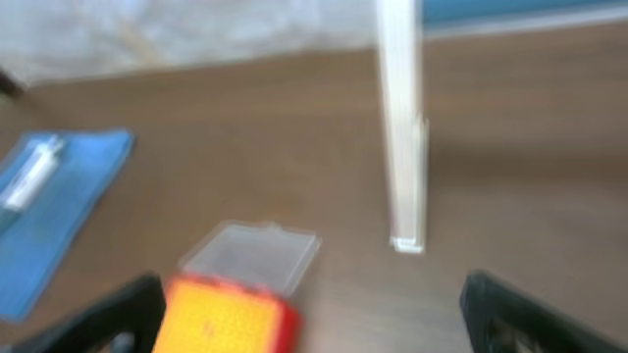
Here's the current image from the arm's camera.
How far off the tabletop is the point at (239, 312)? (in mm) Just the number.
61
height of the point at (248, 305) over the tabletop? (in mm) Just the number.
61
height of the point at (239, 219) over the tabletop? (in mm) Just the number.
0
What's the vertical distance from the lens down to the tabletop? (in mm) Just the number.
328
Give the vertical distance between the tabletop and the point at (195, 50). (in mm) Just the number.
48
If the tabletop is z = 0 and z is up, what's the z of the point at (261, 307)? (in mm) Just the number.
61
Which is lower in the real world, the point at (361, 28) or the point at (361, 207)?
point at (361, 207)
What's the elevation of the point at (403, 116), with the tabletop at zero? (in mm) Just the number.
167
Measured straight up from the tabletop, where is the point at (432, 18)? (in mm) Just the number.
44
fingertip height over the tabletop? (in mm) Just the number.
233
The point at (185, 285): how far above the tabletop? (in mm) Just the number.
58
